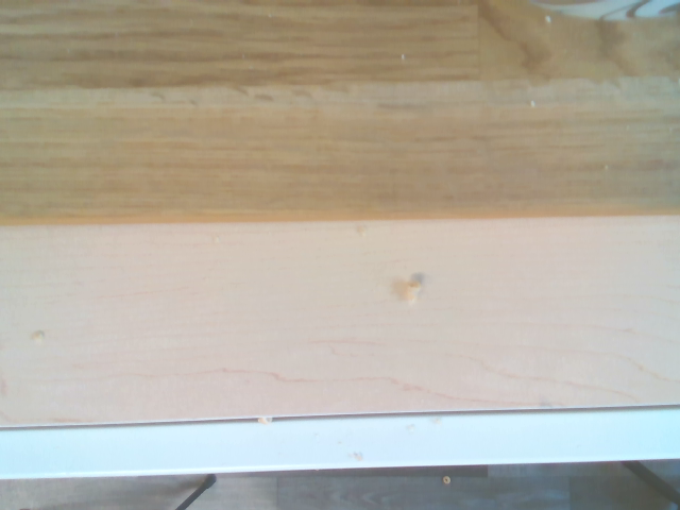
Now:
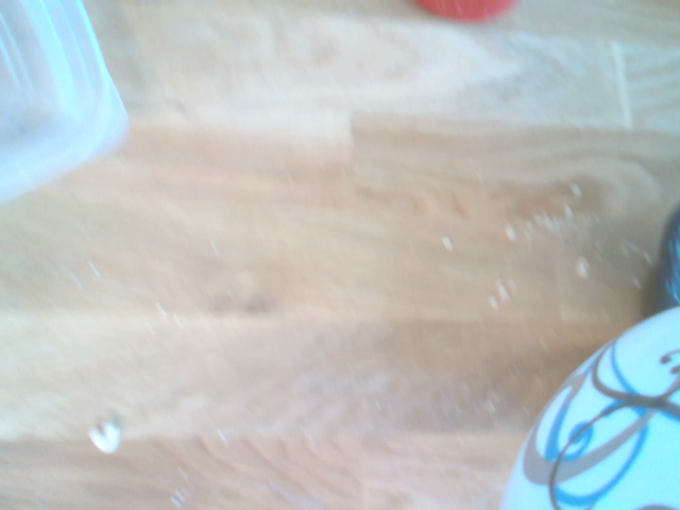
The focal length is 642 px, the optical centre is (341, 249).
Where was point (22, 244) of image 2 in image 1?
out of view
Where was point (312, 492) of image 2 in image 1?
out of view
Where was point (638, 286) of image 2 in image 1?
out of view
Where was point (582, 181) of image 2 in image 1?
out of view
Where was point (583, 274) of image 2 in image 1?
out of view
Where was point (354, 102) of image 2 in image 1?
out of view
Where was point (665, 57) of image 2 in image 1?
out of view
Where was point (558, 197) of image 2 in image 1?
out of view
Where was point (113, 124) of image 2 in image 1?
out of view
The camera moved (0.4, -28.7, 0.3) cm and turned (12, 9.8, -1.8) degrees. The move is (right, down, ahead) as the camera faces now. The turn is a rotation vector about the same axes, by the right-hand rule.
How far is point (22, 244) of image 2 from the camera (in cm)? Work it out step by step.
In image 1: out of view, so can't triangulate
Depth: about 27.5 cm
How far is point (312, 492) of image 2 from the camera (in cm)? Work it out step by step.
In image 1: out of view, so can't triangulate
Depth: about 27.1 cm
